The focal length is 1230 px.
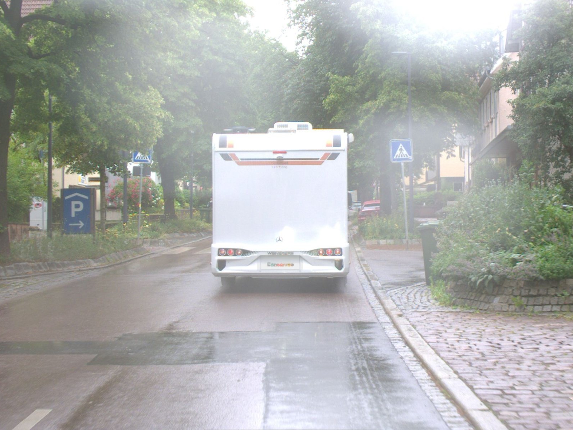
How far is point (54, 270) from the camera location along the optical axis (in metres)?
26.4

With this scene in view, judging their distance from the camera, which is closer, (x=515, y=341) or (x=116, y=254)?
(x=515, y=341)

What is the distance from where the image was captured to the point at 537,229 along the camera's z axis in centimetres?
1706

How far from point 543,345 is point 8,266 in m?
15.0

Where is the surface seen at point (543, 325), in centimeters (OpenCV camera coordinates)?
(299, 128, 1428)

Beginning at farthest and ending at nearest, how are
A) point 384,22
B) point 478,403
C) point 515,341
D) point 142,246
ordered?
point 384,22 → point 142,246 → point 515,341 → point 478,403

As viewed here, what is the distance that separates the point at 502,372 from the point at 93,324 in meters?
6.24

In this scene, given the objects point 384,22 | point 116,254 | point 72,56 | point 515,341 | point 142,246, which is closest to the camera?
point 515,341

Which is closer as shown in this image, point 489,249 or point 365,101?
point 489,249

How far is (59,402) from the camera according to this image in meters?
9.42

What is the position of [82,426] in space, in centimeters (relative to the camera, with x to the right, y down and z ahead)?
(-138, 143, 834)

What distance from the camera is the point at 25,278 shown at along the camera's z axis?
81.1ft

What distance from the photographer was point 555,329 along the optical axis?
13.6m

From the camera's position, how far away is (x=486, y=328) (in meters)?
14.0

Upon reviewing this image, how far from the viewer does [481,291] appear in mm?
16108

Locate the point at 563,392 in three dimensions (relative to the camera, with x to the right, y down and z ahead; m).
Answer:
(2.13, 1.36, 9.45)

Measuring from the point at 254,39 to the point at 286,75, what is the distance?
17.0ft

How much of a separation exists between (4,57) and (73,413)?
17.3 metres

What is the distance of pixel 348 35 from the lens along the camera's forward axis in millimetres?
44982

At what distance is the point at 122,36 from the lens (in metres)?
26.8

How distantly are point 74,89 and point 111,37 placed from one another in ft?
12.5

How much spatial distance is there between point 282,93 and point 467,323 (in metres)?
33.7

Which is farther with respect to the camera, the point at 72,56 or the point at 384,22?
the point at 384,22
